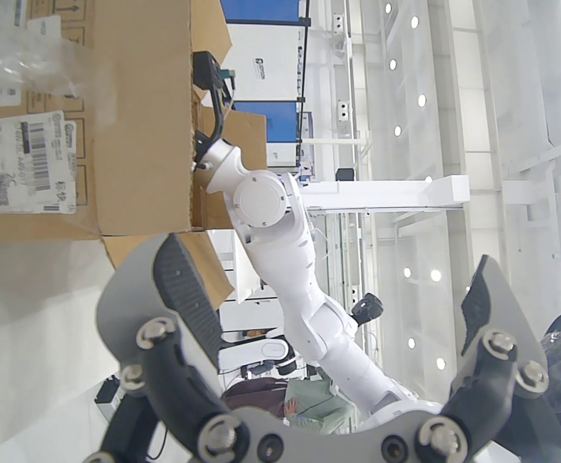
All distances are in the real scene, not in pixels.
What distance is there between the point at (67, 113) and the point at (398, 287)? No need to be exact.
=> 6.9 metres.
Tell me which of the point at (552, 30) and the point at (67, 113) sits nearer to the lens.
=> The point at (67, 113).
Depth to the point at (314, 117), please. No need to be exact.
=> 6.4 metres.
